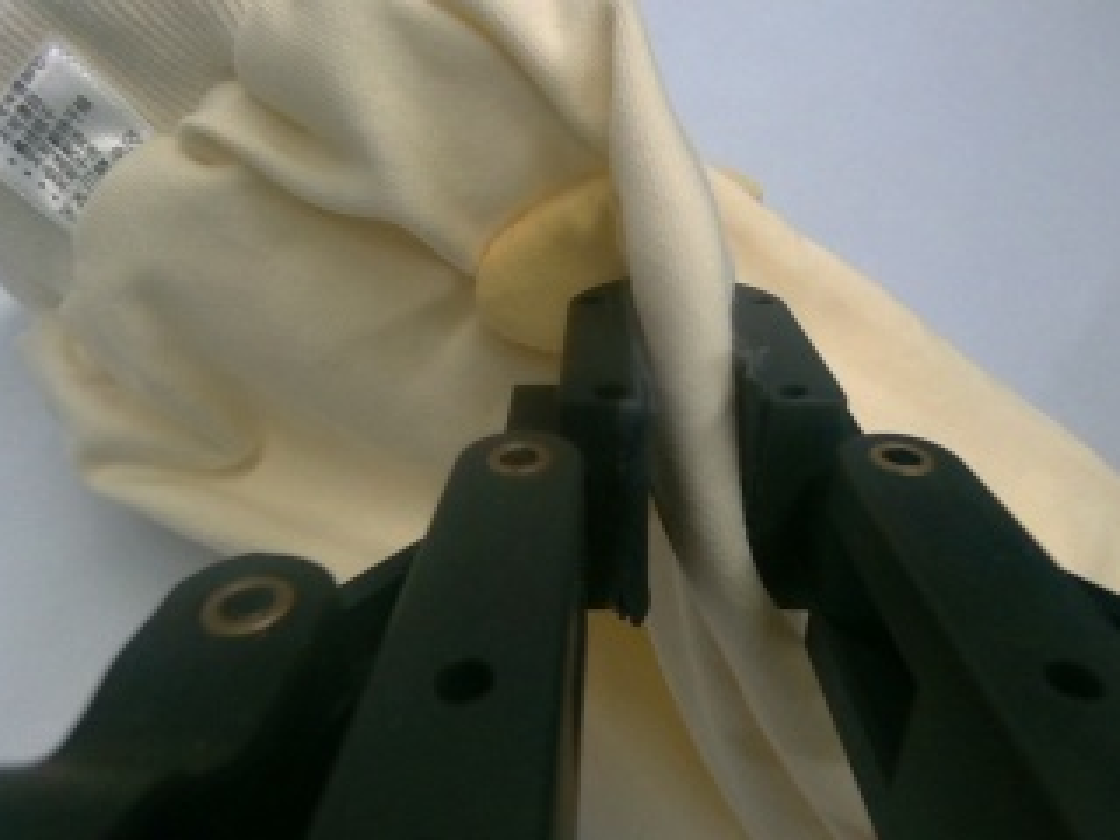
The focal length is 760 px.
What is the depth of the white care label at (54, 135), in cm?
11.7
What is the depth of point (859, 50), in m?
0.29
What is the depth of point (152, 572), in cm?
14.7
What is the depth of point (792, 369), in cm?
9.3
